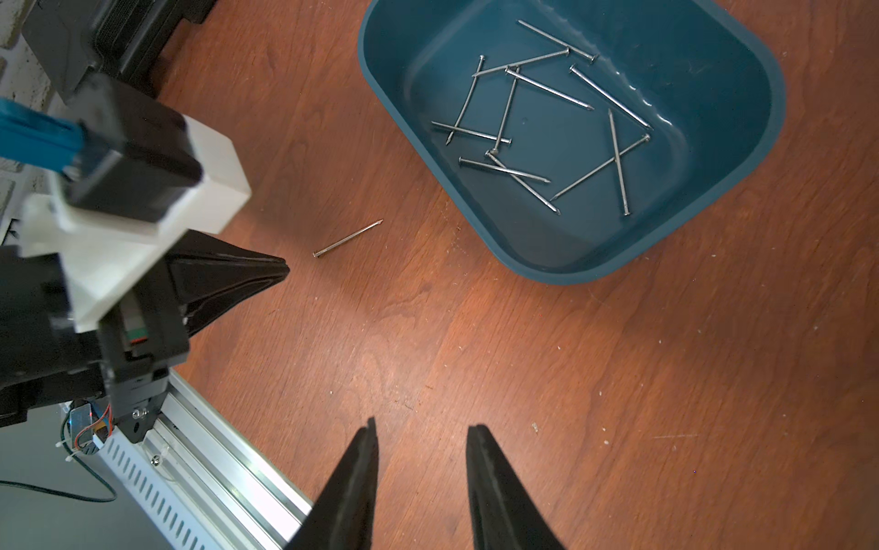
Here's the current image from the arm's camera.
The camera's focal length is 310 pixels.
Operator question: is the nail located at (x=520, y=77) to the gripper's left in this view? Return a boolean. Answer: False
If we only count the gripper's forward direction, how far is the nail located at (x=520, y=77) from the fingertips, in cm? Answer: 22.5
